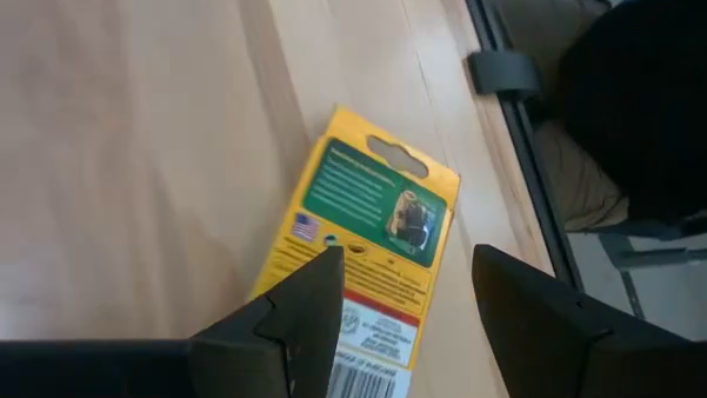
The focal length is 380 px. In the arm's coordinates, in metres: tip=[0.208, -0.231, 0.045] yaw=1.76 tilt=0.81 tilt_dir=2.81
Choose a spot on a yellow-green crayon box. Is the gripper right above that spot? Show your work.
Yellow-green crayon box: at (378, 210)
Where the gripper would land: (353, 278)
Error right in the image ≈ 0.010 m
Error up in the image ≈ 0.028 m
Image right, in the arm's axes = (cos(yaw), sin(yaw)) = (cos(1.76), sin(1.76)) = (-0.188, 0.982)
Image up, in the arm's axes = (-sin(yaw), cos(yaw)) = (-0.982, -0.188)
Move = error right * image right + error up * image up = 0.010 * (-0.188, 0.982) + 0.028 * (-0.982, -0.188) = (-0.029, 0.005) m
Goal = tip + move = (0.208, -0.231) + (-0.029, 0.005) = (0.179, -0.226) m
Distance to move = sqrt((-0.029)^2 + 0.005^2) = 0.029 m
Lined up (within 0.02 m)? 0.029 >= 0.02, so no
